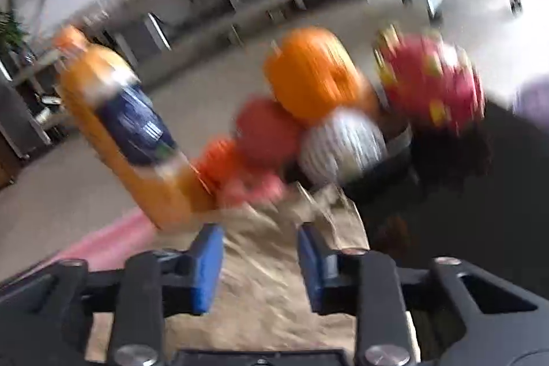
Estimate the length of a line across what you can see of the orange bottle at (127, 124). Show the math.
Physical size ≈ 7.6 cm
Opposite edges: (93, 146), (153, 109)
Size in the image = √((153 − 93)² + (146 − 109)²) = 70 px
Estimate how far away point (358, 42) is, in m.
1.722
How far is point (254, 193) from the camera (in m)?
0.446
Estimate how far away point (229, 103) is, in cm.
176.8
